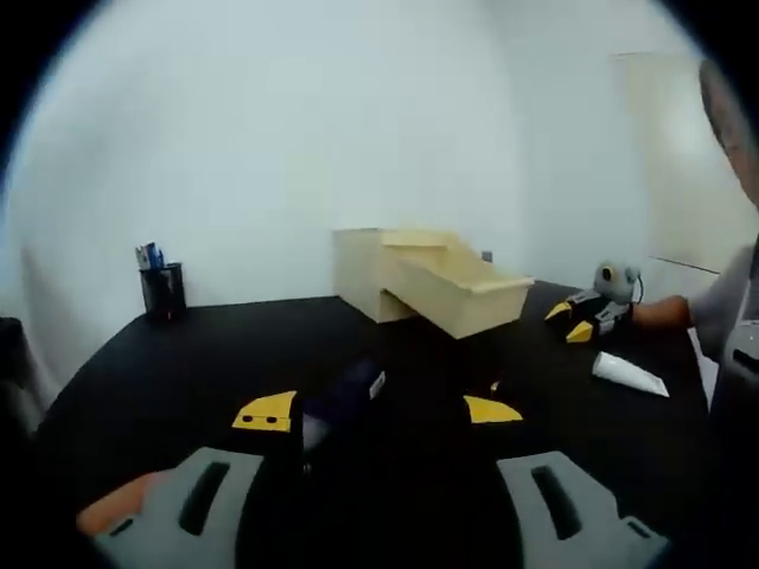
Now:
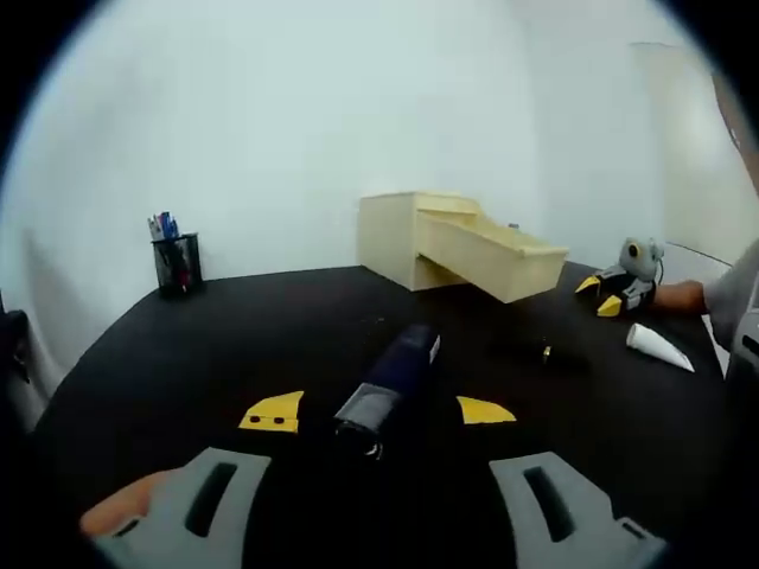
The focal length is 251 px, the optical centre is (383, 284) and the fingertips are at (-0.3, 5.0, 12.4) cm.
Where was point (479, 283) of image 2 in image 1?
[434, 320]
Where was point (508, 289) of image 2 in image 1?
[459, 326]
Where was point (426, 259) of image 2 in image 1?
[389, 293]
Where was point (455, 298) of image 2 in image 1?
[422, 328]
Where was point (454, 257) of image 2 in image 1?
[413, 293]
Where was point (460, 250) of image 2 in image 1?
[418, 287]
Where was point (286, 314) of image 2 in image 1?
[259, 344]
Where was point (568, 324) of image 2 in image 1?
[529, 355]
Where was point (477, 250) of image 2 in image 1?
[432, 287]
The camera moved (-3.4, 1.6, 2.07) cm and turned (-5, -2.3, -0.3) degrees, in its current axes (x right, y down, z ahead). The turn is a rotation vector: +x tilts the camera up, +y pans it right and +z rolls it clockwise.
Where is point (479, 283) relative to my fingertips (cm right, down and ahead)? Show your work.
Same point in image 1: (434, 320)
Lens distortion: too large to triangulate
Depth by eye ~ 25.4 cm
Right of the camera ~ 10.2 cm
Down from the camera ~ -0.1 cm
From the fingertips = (right, down, depth) - fingertips = (10.2, -0.1, 25.4) - (-0.3, 5.0, 12.4) = (10.5, -5.1, 13.0) cm
Between the fingers? no
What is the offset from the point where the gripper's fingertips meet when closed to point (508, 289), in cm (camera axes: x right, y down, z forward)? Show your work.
Same point in image 1: (459, 326)
Lens distortion: too large to triangulate
Depth by eye ~ 22.0 cm
Right of the camera ~ 11.9 cm
Down from the camera ~ 0.5 cm
From the fingertips = (right, down, depth) - fingertips = (11.9, 0.5, 22.0) - (-0.3, 5.0, 12.4) = (12.2, -4.5, 9.6) cm
Between the fingers? no
